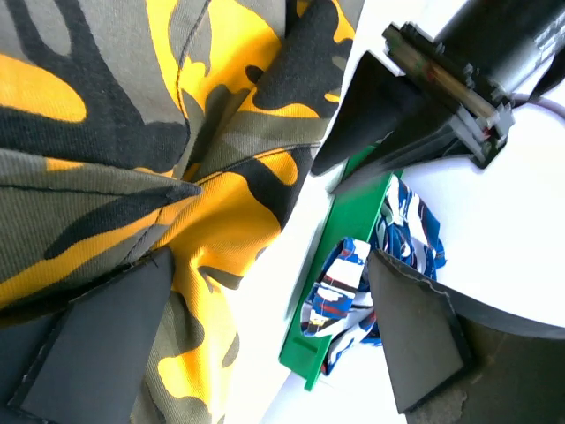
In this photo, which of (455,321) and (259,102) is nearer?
(455,321)

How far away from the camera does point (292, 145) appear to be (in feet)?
0.489

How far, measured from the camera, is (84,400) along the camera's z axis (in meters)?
0.086

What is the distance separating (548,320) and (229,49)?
0.697 m

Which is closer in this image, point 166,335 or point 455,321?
point 455,321

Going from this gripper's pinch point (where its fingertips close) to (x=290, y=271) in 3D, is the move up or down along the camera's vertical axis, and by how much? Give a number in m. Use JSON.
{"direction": "down", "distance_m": 0.046}

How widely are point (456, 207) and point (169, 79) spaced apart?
618mm

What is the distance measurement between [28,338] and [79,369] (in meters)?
0.021

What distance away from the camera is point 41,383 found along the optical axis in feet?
0.232

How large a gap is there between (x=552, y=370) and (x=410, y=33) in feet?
0.594

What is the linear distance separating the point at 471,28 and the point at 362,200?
28.9cm

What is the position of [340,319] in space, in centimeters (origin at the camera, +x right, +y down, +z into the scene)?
(7.6, 13.4, 45.5)

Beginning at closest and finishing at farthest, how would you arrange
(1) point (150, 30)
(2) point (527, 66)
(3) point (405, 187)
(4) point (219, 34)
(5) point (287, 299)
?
(1) point (150, 30)
(4) point (219, 34)
(2) point (527, 66)
(5) point (287, 299)
(3) point (405, 187)

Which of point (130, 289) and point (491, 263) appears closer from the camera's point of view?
point (130, 289)

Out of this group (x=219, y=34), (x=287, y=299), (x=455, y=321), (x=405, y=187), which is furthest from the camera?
(x=405, y=187)

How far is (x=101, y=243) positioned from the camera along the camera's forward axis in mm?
96

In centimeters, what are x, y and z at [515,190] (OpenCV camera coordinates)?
(39.4, -4.6, 58.0)

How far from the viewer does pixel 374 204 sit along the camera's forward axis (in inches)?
17.78

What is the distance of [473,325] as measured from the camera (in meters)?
0.070

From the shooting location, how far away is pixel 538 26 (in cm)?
17.1

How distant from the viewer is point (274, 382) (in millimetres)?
555

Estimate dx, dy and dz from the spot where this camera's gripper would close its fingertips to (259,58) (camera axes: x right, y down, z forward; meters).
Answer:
(-0.004, -0.086, 0.002)

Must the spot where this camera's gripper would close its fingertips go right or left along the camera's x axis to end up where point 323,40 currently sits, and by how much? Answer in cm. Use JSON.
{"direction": "right", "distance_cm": 2.4}

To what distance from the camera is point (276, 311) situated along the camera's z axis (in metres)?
0.408

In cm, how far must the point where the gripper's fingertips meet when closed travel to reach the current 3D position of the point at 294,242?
22.1

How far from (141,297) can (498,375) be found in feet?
0.345

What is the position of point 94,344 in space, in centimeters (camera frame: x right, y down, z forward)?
(-5.0, 3.3, 9.0)
